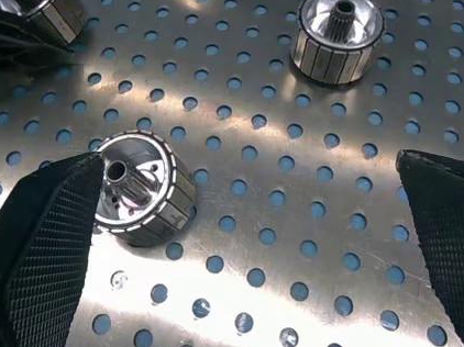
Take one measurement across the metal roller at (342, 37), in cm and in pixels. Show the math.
True size: about 3.2 cm
Edges: (299, 29), (378, 44)
Size in the image = sqrt((378 - 299)^2 + (44 - 29)^2) = 80 px
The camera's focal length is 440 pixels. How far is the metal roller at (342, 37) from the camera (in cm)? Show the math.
Distance from the camera = focal length * true size / size in the image = 440 * 3.2 / 80 = 17.6 cm
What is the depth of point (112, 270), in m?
0.161
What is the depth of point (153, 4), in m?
0.227
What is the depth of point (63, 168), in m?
0.085
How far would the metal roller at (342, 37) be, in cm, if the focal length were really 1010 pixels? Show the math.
Distance from the camera = focal length * true size / size in the image = 1010 * 3.2 / 80 = 40.4 cm
